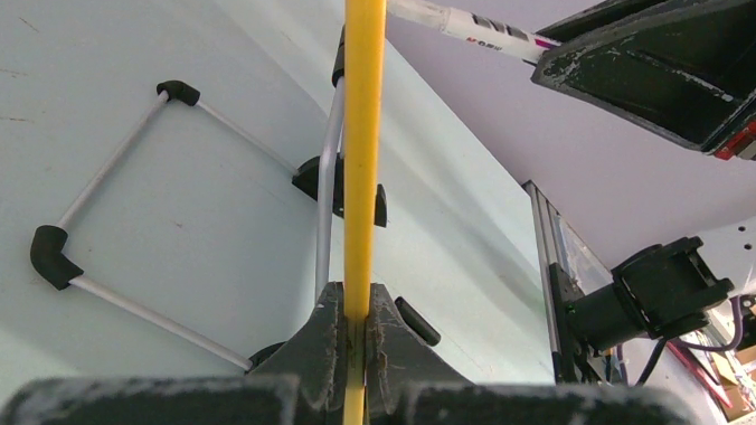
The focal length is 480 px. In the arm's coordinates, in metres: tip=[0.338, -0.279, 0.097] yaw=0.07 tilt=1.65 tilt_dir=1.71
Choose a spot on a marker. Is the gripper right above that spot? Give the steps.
Marker: pixel (475, 29)
Going straight down, the gripper lands at: (204, 408)
Offset right in the picture ≈ 0.005 m
Offset up in the picture ≈ 0.099 m
Picture right, in the arm's axes = (cos(yaw), sin(yaw)) = (cos(0.07), sin(0.07)) = (0.998, 0.070)
Picture up, in the arm's axes = (-sin(yaw), cos(yaw)) = (-0.070, 0.998)
Move = offset right * picture right + offset up * picture up = 0.005 * (0.998, 0.070) + 0.099 * (-0.070, 0.998) = (-0.002, 0.099) m
Goal = tip + move = (0.338, -0.279) + (-0.002, 0.099) = (0.336, -0.180) m
Length of the move = sqrt((-0.002)^2 + 0.099^2) = 0.099 m
Lined up (within 0.02 m)? 0.099 >= 0.02, so no
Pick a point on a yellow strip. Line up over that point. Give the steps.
Yellow strip: pixel (364, 100)
Going straight down, the gripper lands at: (204, 408)
Offset right in the picture ≈ -0.049 m (measured parallel to the ground, though from here the point appears right of the landing spot)
Offset up in the picture ≈ -0.017 m (measured parallel to the ground, though from here the point appears above the landing spot)
Picture right, in the arm's axes = (cos(yaw), sin(yaw)) = (cos(0.07), sin(0.07)) = (0.998, 0.070)
Picture up, in the arm's axes = (-sin(yaw), cos(yaw)) = (-0.070, 0.998)
Move = offset right * picture right + offset up * picture up = -0.049 * (0.998, 0.070) + (-0.017) * (-0.070, 0.998) = (-0.048, -0.020) m
Goal = tip + move = (0.338, -0.279) + (-0.048, -0.020) = (0.290, -0.299) m
Length of the move = sqrt((-0.048)^2 + (-0.020)^2) = 0.052 m
Lined up before moving (within 0.02 m)? 0.052 >= 0.02, so no
